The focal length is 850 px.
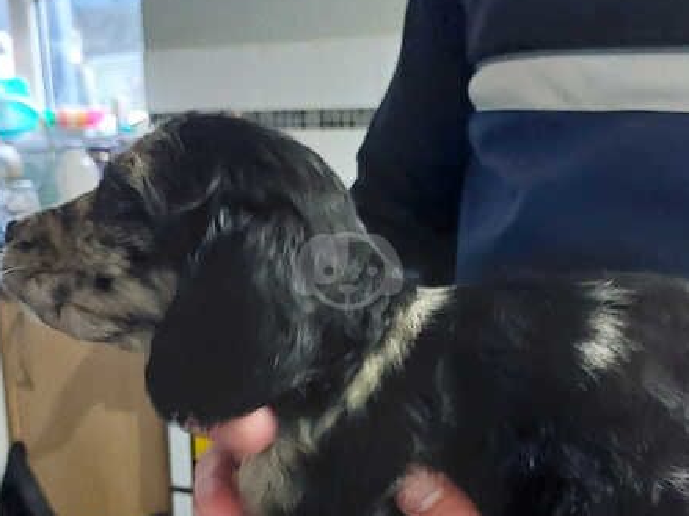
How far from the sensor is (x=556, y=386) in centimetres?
67

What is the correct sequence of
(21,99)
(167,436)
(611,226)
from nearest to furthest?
(611,226), (167,436), (21,99)

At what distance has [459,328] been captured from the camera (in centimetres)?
73

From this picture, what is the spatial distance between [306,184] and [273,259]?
76 mm

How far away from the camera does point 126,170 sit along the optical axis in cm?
81

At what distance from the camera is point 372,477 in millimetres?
701

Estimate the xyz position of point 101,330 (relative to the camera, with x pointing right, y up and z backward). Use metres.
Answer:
(-0.24, -0.07, -0.84)

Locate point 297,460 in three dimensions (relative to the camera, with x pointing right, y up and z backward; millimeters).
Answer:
(-40, -173, -727)

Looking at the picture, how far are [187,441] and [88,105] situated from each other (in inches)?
60.9

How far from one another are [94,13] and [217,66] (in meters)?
0.94

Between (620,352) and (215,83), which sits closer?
(620,352)

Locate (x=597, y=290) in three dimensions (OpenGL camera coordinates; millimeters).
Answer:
(216, -28, -727)

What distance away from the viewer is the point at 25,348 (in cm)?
212

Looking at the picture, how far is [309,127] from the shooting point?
2.29m

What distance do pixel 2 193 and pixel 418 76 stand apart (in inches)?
75.6

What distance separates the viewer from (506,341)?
0.70 m

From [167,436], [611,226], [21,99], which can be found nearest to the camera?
[611,226]

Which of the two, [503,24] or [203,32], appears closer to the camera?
[503,24]

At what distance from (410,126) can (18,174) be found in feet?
6.67

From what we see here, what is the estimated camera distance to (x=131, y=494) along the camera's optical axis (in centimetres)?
227

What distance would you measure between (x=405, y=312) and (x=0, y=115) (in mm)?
2355

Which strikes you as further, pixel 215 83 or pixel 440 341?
pixel 215 83

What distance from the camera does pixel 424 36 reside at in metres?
0.94
